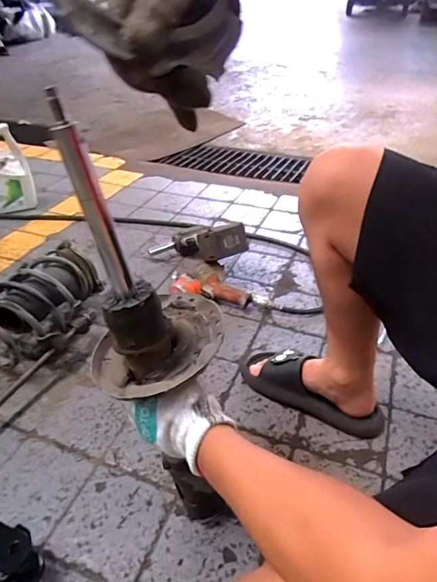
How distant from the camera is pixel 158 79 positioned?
0.919 ft

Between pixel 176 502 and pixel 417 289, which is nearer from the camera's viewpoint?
pixel 417 289

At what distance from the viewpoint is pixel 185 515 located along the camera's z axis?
655 millimetres

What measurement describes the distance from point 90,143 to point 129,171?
0.921m

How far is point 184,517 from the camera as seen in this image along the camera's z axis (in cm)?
65.2

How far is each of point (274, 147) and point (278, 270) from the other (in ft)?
4.312

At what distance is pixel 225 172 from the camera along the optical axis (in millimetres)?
1942

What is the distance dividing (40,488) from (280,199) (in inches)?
48.21

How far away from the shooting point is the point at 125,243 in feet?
4.472

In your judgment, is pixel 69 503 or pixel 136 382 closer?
pixel 136 382

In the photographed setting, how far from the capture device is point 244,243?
1108 mm

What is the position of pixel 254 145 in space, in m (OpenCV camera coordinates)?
(0.201, -0.804, 2.313)

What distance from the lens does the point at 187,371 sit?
1.530ft

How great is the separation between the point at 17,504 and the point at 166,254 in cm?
76.4

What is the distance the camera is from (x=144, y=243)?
1.358 metres

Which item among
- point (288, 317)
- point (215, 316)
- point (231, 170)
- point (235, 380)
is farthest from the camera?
point (231, 170)

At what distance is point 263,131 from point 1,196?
1539mm

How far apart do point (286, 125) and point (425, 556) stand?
8.561ft

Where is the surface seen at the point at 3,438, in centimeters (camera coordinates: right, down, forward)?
(-40.0, 27.6, 77.7)

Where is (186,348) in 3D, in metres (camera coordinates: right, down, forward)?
(-0.037, 0.068, 0.488)

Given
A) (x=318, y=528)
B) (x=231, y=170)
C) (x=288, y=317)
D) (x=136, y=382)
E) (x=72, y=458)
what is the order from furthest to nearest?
(x=231, y=170) > (x=288, y=317) > (x=72, y=458) > (x=136, y=382) > (x=318, y=528)

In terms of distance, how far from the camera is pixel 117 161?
79.88 inches

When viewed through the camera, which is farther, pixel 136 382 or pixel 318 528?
pixel 136 382
